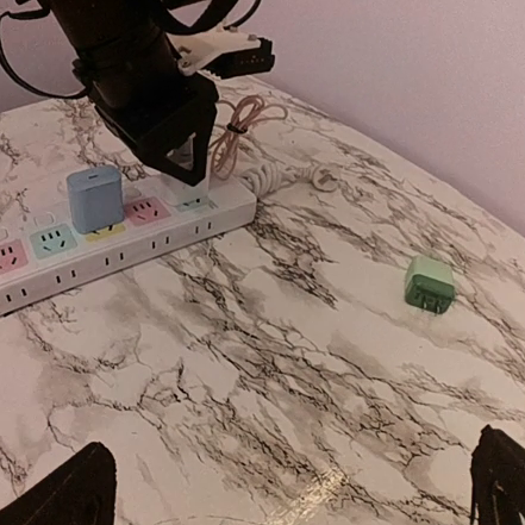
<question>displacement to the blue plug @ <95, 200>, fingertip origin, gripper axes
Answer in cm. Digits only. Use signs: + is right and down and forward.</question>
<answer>(-14.5, -0.3, 22.0)</answer>
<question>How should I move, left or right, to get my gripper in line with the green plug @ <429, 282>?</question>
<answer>right</answer>
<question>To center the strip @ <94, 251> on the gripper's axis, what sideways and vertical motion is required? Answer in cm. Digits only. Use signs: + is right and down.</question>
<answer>(-14.6, 3.3)</answer>
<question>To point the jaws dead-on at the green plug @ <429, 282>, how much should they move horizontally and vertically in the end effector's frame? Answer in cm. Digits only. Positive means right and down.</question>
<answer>(12.5, 7.9)</answer>
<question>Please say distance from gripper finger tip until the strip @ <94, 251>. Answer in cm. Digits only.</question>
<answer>25.3</answer>
